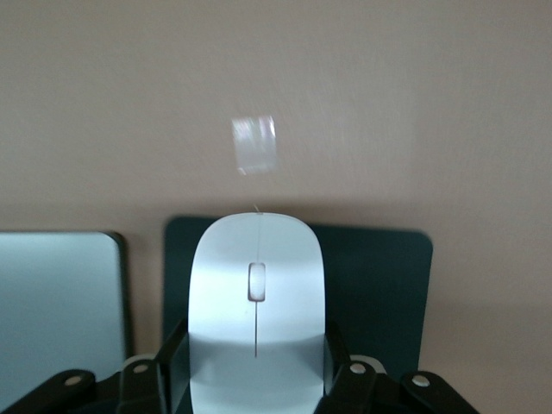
Is there a white mouse in view?

Yes

Determine whether pixel column 166, row 181 is positioned farther from the camera than pixel column 211, row 395.

Yes

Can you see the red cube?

No

